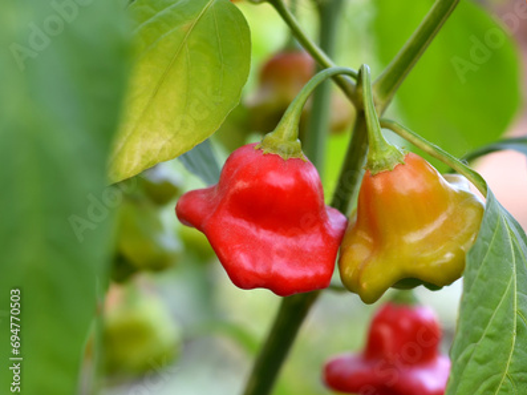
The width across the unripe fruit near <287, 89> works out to 4.2 cm.
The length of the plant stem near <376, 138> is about 3.3 cm.
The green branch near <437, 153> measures 0.3 cm across.
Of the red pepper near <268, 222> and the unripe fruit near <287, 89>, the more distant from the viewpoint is the unripe fruit.
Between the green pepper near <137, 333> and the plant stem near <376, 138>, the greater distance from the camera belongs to the green pepper.
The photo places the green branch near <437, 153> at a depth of 37.5 cm.
